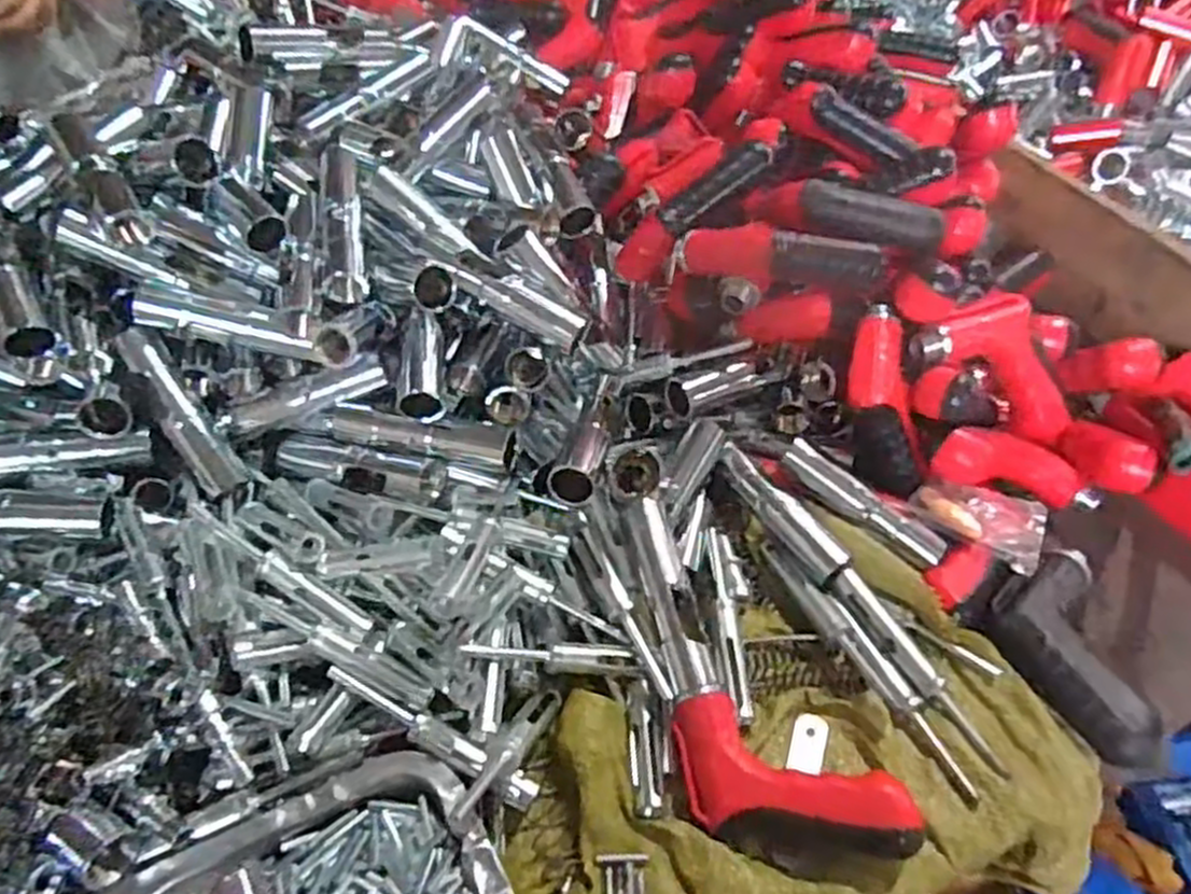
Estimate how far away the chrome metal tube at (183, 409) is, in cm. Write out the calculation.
Opposite edges: (123, 331), (232, 492)
Actual span ≈ 12.4 cm
Span in pixels = sqrt((232 - 123)^2 + (492 - 331)^2) = 194 px
Focal length ≈ 830 px
Depth = focal length * actual span / span in pixels = 830 * 12.4 / 194 = 53.1 cm
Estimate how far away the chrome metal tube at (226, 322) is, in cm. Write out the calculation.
Opposite edges: (127, 301), (356, 349)
Actual span ≈ 14.8 cm
Span in pixels = sqrt((356 - 127)^2 + (349 - 301)^2) = 234 px
Depth = focal length * actual span / span in pixels = 830 * 14.8 / 234 = 52.5 cm
